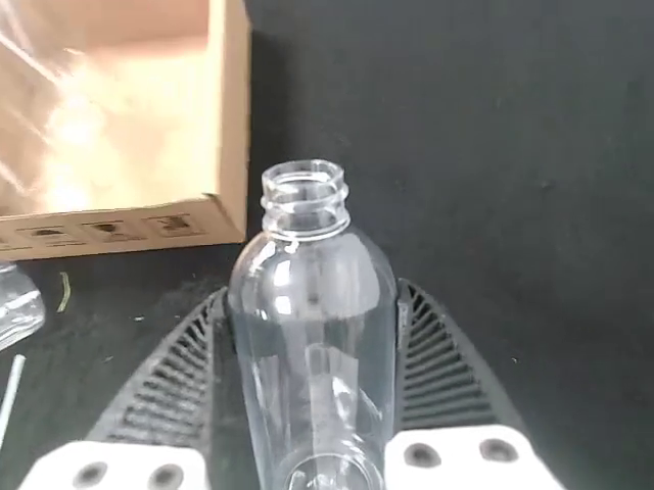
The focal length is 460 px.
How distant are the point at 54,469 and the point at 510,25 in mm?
302

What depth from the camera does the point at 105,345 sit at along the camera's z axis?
230mm

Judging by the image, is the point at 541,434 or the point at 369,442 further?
the point at 541,434

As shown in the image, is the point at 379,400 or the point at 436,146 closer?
the point at 379,400

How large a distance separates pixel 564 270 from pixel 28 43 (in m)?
0.331

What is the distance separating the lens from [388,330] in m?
0.117

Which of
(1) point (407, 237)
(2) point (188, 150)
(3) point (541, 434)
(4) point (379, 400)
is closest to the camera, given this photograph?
(4) point (379, 400)

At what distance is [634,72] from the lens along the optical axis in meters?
0.252

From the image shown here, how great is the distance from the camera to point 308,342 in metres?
0.110

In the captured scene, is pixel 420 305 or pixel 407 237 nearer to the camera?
pixel 420 305

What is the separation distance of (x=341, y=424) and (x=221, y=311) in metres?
0.042

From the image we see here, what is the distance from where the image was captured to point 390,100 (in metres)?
0.266

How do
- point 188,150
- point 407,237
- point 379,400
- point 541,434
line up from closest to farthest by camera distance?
1. point 379,400
2. point 541,434
3. point 407,237
4. point 188,150

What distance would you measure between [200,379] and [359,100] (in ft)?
0.682

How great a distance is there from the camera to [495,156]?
0.801ft

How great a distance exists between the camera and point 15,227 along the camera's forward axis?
0.713 feet

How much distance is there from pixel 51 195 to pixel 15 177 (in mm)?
28

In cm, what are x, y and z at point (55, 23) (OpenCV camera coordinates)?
(-16.5, -13.4, 28.9)

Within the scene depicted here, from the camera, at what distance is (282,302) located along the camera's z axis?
11.0cm

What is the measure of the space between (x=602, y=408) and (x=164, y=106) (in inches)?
10.79

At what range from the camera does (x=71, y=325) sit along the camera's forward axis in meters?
0.237

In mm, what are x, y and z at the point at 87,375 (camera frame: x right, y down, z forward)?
(-113, 66, 226)

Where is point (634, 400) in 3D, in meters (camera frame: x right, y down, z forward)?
(0.129, 0.067, 0.192)
